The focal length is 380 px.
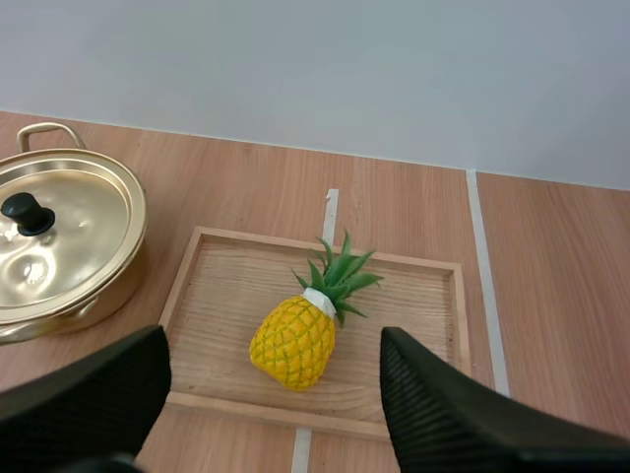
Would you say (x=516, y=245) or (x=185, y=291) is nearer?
(x=185, y=291)

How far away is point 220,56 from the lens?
1.247 ft

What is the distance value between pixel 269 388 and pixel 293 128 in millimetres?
288

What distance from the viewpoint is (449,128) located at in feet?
1.378

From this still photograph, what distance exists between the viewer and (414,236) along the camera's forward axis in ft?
1.341

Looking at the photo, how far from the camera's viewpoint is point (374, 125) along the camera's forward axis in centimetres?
43.0

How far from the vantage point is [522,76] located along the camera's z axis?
35.9 centimetres

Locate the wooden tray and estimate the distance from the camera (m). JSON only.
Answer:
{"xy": [219, 297], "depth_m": 0.349}

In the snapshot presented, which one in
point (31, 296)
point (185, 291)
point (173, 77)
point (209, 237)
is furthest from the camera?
point (173, 77)

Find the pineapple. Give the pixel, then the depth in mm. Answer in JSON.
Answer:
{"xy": [293, 343], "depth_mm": 272}

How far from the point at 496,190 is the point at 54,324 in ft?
1.486

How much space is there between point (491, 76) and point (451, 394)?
0.373 meters

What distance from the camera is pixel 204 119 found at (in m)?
0.453

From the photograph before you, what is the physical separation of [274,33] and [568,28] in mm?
254

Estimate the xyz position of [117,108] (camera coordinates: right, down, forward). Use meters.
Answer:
(-0.239, -0.157, 0.453)

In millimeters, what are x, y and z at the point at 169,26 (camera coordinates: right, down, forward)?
(-140, -203, 358)

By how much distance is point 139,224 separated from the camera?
0.313 meters

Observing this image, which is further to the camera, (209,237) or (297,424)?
(209,237)

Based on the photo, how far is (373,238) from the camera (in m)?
0.404
